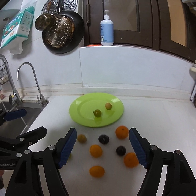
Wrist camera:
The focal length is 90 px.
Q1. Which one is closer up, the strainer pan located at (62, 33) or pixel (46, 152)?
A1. Pixel (46, 152).

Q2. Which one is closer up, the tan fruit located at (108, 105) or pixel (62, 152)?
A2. Pixel (62, 152).

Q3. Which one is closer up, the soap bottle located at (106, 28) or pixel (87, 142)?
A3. Pixel (87, 142).

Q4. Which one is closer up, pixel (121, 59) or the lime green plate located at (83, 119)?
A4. The lime green plate located at (83, 119).

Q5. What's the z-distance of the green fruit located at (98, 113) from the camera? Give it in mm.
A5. ~328 mm.

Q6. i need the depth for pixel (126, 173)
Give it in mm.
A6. ~160 mm.

